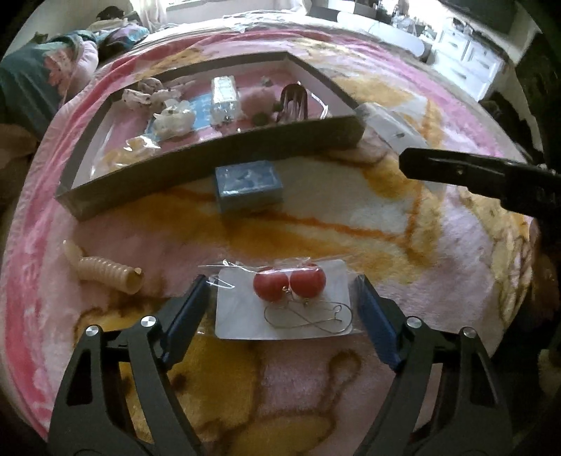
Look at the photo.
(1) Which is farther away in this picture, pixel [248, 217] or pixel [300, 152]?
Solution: pixel [300, 152]
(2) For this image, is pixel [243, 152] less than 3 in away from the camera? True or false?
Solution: False
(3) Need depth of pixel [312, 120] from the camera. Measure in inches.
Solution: 6.0
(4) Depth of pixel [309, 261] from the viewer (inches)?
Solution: 5.1
